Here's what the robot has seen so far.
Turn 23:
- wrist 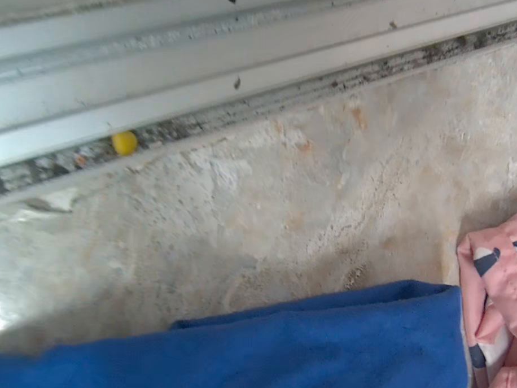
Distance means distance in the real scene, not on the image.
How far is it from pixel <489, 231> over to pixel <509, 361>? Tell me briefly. I get 6.9 cm.
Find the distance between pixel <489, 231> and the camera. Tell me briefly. 16.5 cm.
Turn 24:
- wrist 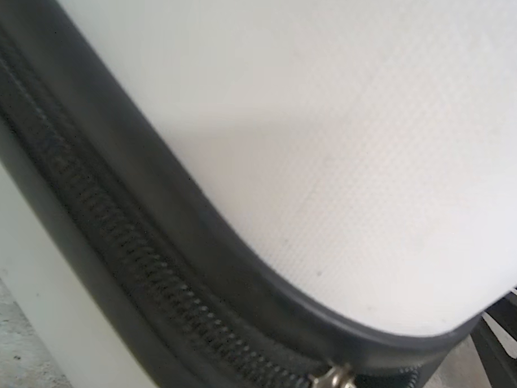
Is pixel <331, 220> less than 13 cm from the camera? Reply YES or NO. YES
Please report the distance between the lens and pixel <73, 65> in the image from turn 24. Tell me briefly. It's 7.8 cm away.
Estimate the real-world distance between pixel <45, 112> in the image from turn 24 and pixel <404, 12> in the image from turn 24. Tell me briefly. My estimate is 6.8 cm.
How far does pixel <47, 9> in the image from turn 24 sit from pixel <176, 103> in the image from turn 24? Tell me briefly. Looks like 3.1 cm.
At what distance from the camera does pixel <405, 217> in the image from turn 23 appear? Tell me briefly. That's 17.0 cm.
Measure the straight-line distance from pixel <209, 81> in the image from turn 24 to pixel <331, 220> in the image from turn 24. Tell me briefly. Approximately 2.7 cm.
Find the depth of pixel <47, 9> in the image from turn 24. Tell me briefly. Maybe 8.1 cm.
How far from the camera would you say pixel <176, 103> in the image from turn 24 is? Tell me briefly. It's about 6.8 cm away.
